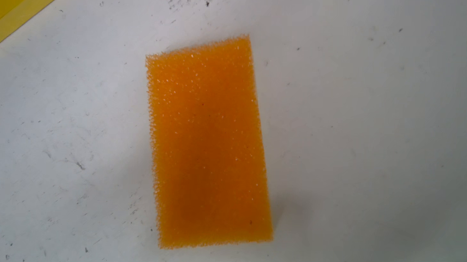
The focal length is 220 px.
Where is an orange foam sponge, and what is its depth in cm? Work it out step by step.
Position in the image: (207, 140)
Edges: (194, 47), (217, 244)
Size in pixels = √((217 - 194)² + (244 - 47)²) = 198 px
Physical size ≈ 11.3 cm
Distance = focal length · physical size / size in pixels = 220 · 11.3 / 198 = 12.6 cm
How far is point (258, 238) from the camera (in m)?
0.122
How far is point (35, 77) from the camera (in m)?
0.179
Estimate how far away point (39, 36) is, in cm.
18.1
